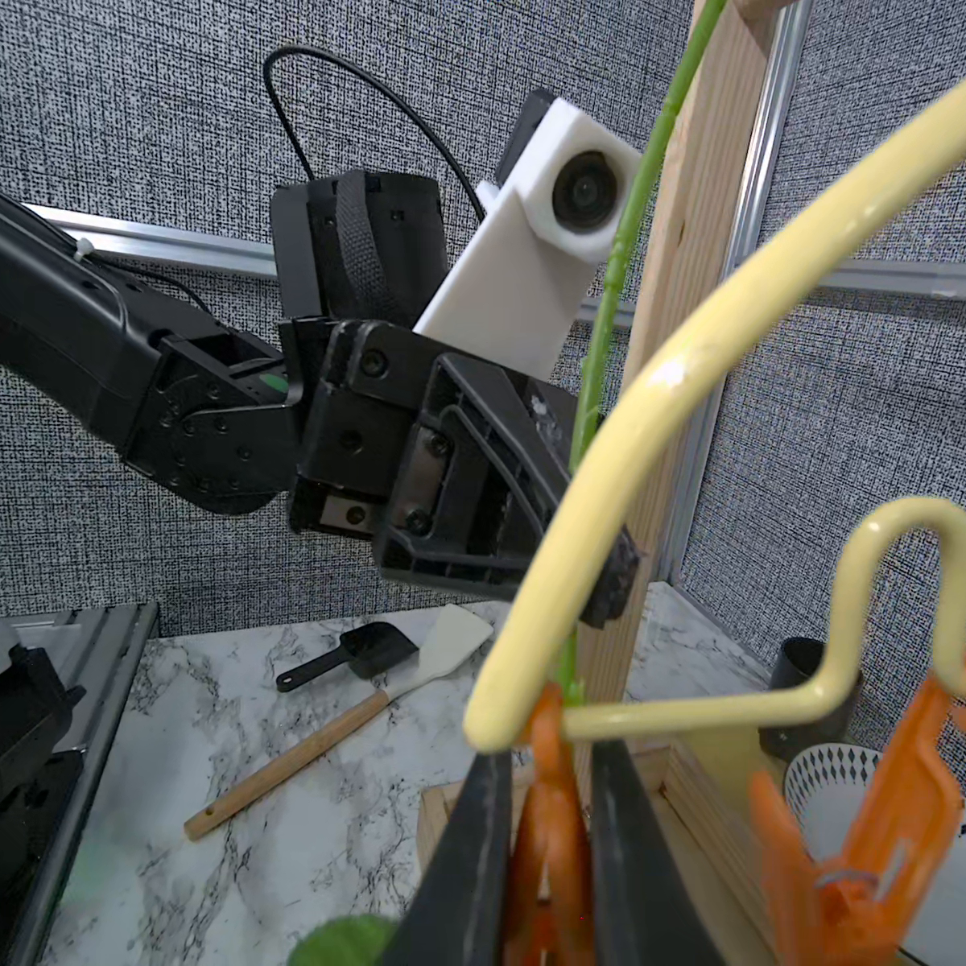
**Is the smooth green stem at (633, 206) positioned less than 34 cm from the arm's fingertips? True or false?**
true

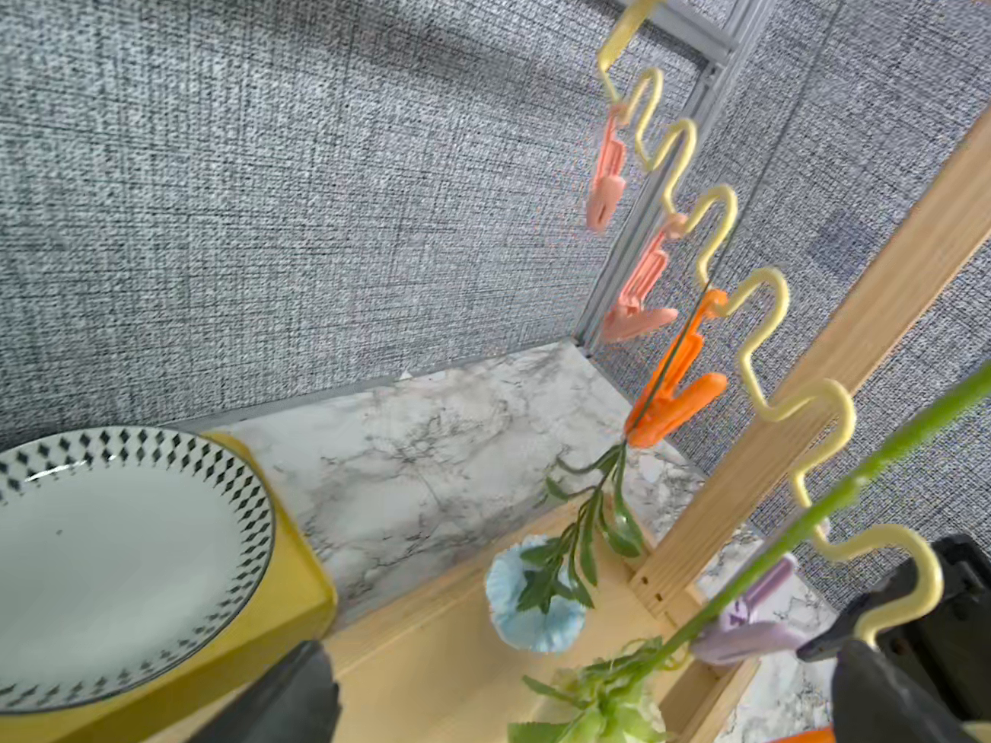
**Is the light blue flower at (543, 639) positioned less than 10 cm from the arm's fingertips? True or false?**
false

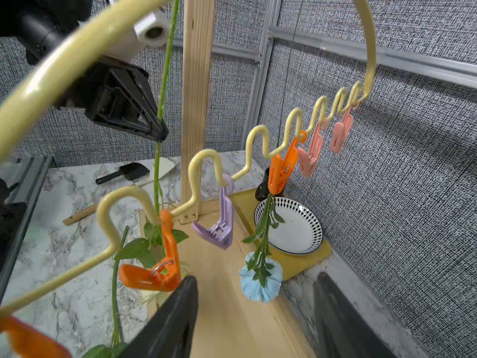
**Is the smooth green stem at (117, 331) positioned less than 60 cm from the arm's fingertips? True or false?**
true

